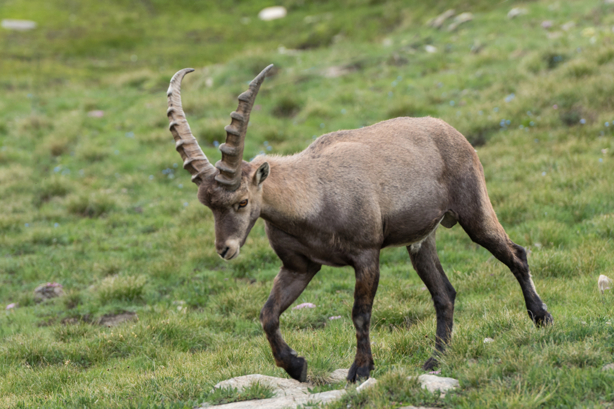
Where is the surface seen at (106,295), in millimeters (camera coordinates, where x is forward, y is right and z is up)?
(17656, -3113, -1415)

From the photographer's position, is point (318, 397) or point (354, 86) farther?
point (354, 86)

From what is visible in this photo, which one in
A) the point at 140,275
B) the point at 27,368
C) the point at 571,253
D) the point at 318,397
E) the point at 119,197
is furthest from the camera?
the point at 119,197

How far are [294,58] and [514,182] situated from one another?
797 inches

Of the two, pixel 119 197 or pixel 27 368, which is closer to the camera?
pixel 27 368

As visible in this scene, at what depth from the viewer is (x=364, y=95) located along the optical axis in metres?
31.0

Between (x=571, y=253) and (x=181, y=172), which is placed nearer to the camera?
(x=571, y=253)

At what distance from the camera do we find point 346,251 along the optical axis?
35.6 ft

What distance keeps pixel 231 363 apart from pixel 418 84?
20.2m

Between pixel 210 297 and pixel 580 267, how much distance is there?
555cm

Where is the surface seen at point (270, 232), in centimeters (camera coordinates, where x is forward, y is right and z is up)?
(1112, -36, -27)

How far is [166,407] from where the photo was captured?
32.7 feet

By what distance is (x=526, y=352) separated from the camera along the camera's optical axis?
9867 mm

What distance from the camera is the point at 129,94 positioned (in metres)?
42.4

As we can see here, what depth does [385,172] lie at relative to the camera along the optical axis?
1156 cm

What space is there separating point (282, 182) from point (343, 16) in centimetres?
4896

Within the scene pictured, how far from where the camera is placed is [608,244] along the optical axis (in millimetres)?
15586

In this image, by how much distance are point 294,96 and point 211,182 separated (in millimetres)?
21807

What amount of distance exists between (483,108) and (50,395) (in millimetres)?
16455

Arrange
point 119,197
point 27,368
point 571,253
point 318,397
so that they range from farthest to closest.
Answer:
point 119,197 > point 571,253 > point 27,368 > point 318,397

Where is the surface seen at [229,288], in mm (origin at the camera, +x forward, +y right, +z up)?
(17578, -1191, -1306)

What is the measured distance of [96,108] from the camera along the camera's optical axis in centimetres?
3816

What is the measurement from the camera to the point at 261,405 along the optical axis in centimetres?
956
